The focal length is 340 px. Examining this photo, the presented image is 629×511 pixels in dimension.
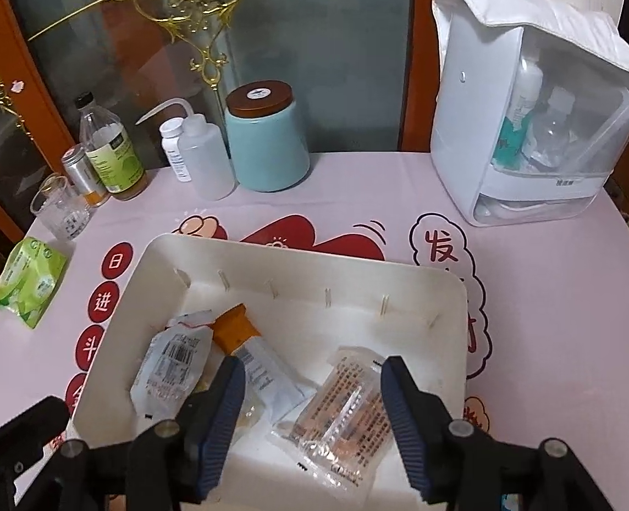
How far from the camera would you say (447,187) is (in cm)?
42.5

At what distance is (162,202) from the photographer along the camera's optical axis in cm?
48.1

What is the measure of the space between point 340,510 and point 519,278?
330 mm

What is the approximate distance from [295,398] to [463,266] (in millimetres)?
247

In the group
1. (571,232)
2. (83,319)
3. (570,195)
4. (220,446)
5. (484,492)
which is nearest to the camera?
(484,492)

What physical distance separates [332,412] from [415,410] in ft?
0.630

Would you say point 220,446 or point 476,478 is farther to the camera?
point 220,446

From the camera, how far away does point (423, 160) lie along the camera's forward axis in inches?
19.54

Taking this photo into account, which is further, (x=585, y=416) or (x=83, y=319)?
(x=83, y=319)

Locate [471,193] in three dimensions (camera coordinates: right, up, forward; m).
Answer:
(0.184, 0.075, 0.361)

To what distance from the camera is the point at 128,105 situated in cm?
46.2

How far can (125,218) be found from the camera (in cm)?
46.9

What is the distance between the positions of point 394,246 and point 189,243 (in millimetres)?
236

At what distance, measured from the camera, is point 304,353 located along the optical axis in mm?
329

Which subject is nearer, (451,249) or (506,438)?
(506,438)

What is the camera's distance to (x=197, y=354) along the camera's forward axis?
287 millimetres

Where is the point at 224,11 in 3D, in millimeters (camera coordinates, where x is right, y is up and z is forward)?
(-119, 330, 352)

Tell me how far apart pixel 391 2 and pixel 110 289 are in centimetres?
54.0

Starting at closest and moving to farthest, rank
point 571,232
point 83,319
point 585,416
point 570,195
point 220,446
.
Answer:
point 220,446 → point 585,416 → point 570,195 → point 83,319 → point 571,232

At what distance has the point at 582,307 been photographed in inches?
12.93

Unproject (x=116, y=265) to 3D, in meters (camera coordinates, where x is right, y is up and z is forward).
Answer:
(-0.277, -0.011, 0.415)

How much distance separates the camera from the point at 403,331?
33.4 cm

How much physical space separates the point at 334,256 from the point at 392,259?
0.124 metres
